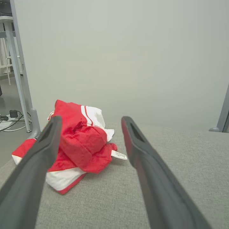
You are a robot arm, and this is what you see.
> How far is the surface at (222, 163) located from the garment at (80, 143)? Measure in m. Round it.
0.27
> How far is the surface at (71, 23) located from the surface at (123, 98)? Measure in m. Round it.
0.42
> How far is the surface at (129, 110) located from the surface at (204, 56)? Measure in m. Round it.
0.37
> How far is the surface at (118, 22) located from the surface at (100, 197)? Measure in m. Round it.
0.64
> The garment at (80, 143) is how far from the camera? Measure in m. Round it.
0.24
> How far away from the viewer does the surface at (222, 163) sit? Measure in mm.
320
